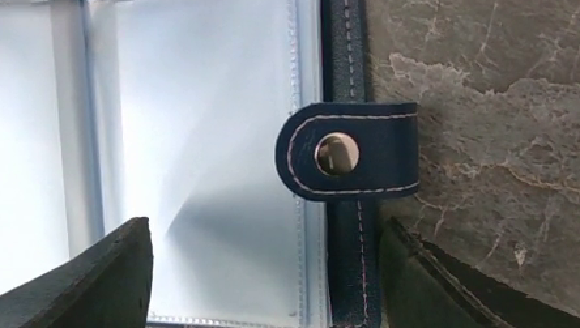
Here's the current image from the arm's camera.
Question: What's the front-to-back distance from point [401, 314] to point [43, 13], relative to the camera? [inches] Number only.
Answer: 1.2

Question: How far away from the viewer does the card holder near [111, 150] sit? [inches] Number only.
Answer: 6.4

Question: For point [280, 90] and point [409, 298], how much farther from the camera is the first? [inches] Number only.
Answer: 1.2

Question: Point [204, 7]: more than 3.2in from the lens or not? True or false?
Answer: true

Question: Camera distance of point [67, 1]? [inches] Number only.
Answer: 6.2

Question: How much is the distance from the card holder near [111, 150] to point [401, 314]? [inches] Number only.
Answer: 3.6

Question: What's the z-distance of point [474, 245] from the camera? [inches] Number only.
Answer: 5.9

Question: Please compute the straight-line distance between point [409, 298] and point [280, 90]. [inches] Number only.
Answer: 2.5

